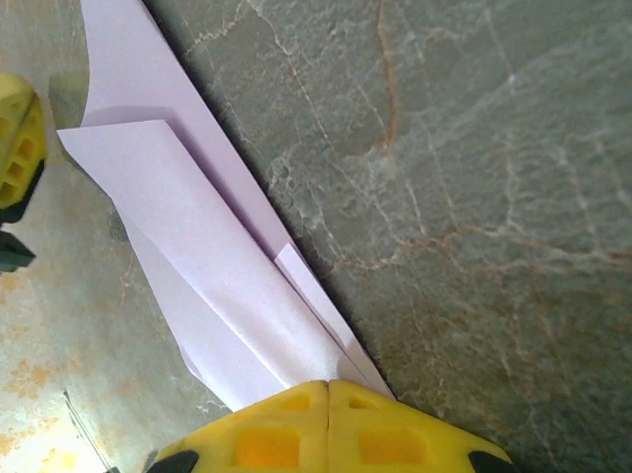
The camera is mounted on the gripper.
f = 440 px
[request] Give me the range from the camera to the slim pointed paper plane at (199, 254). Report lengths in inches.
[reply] 4.8in
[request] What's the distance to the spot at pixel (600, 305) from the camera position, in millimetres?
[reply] 48mm
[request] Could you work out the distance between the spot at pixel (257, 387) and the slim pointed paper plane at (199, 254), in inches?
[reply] 1.6in
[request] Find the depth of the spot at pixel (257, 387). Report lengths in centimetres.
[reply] 12.4cm
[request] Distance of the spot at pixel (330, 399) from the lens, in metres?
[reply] 0.081m
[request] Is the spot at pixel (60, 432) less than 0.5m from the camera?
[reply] nope
